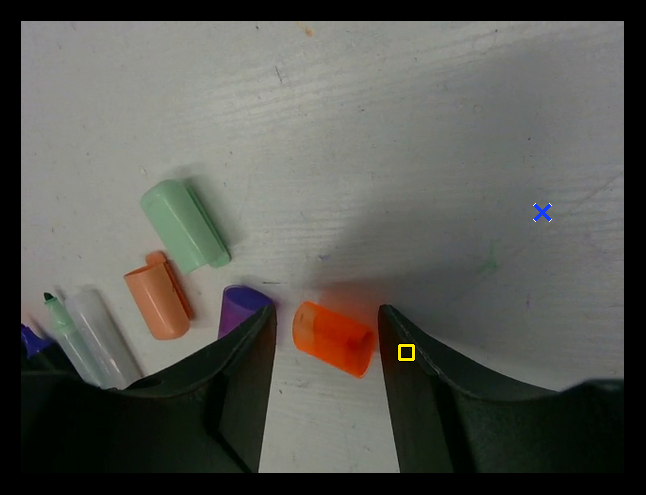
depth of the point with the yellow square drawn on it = 97 mm.
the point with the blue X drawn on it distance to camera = 115 mm.
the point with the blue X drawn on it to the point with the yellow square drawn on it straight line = 63 mm.
